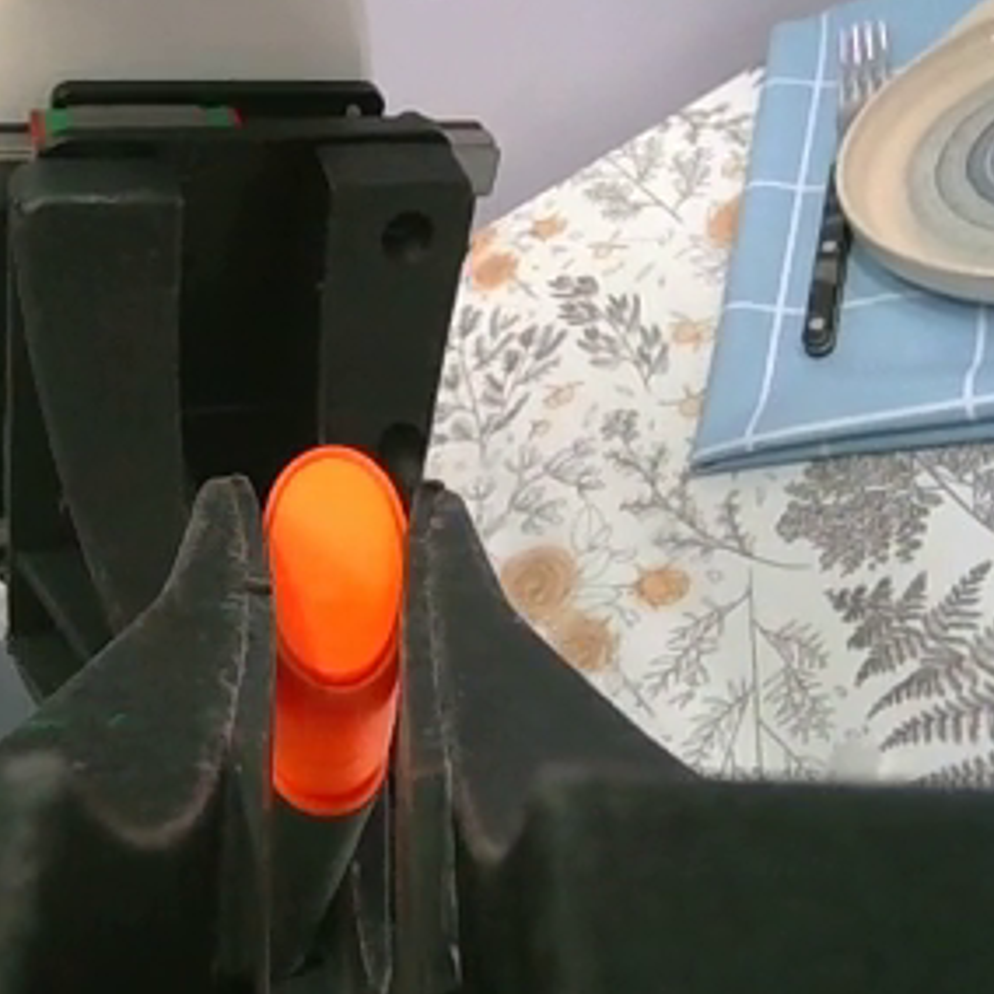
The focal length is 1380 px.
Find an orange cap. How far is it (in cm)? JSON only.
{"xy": [334, 509], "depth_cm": 13.5}
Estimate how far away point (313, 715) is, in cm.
12.8
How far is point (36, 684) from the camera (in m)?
0.225
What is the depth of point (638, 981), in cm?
3.4
